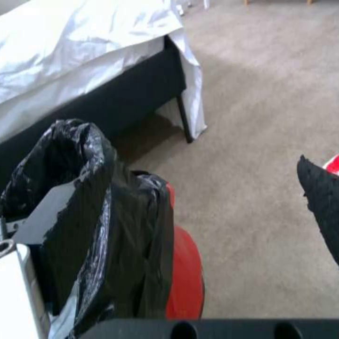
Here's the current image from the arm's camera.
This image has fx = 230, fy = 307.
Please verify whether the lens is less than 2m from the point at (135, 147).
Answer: Yep
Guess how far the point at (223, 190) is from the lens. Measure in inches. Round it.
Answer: Looks like 31in.
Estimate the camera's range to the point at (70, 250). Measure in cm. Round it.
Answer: Roughly 9cm.
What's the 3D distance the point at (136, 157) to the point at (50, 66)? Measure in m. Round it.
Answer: Around 0.49m.
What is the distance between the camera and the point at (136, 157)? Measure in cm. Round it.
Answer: Depth: 114cm.
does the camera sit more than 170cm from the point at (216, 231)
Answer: Nope
